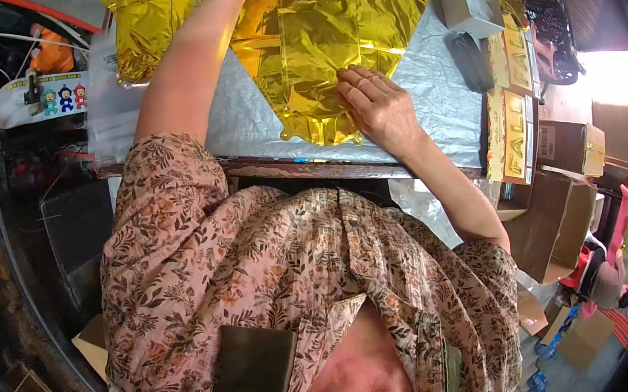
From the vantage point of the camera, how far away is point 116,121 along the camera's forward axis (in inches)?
12.36

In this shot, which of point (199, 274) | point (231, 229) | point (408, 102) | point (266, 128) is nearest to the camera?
point (199, 274)

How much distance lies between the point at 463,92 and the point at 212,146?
443 mm

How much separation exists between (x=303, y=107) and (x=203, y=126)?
154 millimetres

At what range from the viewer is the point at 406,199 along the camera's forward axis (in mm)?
1123

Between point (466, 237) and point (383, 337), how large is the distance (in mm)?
253

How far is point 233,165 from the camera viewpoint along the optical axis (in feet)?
1.173

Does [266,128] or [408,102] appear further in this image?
[266,128]

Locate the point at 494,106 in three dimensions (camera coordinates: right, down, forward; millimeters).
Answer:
(347, -158, 351)

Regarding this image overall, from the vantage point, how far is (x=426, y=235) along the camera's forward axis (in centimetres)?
36.6

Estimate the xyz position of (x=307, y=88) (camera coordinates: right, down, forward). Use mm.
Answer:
(-7, -158, 341)

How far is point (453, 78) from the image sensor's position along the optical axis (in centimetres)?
34.7

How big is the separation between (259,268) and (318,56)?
308 millimetres

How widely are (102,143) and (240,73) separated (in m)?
0.288

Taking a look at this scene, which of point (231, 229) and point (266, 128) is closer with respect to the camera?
point (231, 229)

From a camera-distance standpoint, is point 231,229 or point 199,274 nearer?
point 199,274

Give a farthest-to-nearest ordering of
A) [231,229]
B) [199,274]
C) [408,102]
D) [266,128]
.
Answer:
[266,128], [408,102], [231,229], [199,274]

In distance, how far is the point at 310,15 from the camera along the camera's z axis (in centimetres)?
30.8

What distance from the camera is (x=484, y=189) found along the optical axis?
898mm

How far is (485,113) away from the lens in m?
0.357

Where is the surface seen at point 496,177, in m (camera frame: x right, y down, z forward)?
(0.347, -0.027, 0.370)

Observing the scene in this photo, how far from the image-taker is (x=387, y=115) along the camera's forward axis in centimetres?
28.5

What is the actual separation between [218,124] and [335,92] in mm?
184
